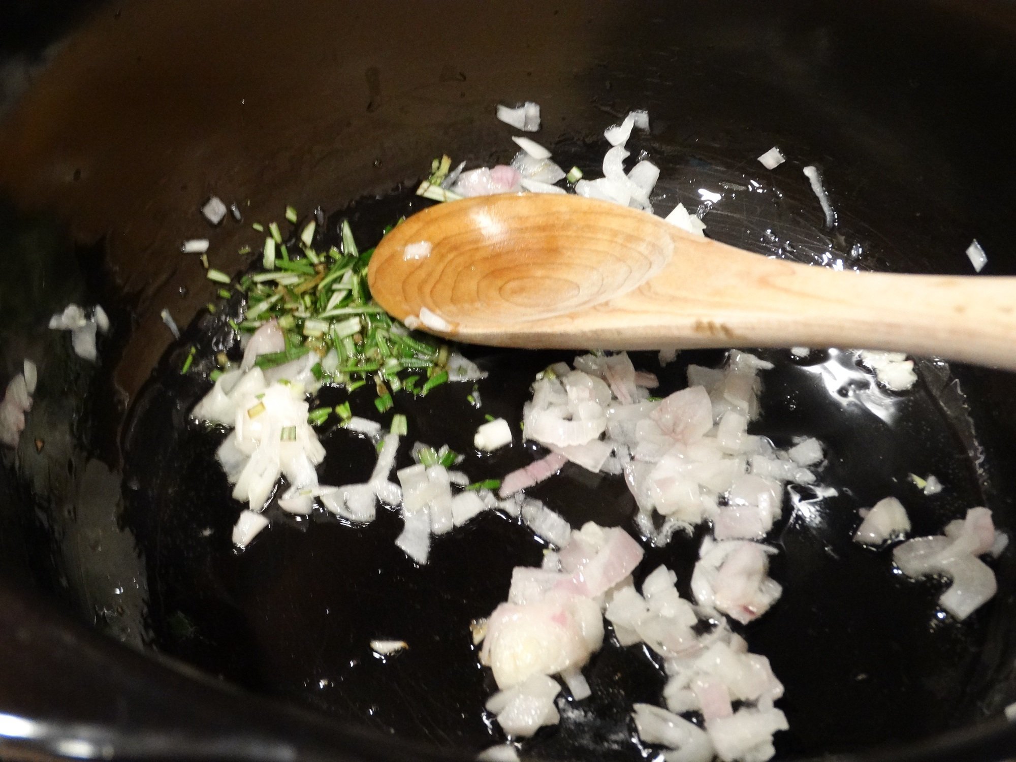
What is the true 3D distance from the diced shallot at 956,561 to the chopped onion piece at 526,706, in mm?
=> 99
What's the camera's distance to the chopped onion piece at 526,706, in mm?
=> 185
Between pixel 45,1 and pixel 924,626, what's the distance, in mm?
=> 219
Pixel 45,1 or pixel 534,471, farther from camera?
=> pixel 534,471
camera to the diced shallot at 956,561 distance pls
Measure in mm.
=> 202
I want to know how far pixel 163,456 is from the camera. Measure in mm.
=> 221
